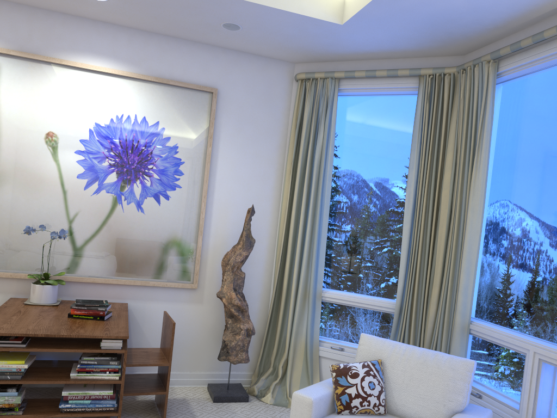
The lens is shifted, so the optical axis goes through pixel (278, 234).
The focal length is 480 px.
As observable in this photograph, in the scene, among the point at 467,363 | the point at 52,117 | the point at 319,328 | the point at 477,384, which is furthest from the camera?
the point at 319,328

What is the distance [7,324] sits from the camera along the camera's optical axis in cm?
252

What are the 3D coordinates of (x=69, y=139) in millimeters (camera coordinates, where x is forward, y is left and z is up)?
(3227, 1398, 638)

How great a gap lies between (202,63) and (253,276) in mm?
1607

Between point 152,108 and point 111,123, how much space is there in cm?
30

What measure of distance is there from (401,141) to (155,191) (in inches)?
69.9

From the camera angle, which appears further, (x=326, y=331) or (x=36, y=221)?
(x=326, y=331)

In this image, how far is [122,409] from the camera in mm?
3055

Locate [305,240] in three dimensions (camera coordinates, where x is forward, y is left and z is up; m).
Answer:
(3.52, -0.20, -0.04)

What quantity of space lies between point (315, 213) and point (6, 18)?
240cm

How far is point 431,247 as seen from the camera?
3.18 metres

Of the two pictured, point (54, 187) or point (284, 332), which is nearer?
point (54, 187)

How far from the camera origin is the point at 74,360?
3315 mm

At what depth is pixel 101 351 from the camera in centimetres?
251

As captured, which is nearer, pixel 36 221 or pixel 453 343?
pixel 453 343

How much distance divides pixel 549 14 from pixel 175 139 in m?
2.38

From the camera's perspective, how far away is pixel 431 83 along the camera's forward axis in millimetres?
3204

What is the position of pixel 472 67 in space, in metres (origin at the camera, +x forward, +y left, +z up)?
(2.94, -1.18, 1.02)

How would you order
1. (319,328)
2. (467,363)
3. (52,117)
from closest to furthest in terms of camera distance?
(467,363)
(52,117)
(319,328)

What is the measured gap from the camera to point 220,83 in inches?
139

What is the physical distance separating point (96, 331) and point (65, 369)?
11.6 inches

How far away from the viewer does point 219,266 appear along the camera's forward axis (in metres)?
3.60

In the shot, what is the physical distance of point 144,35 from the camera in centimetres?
334
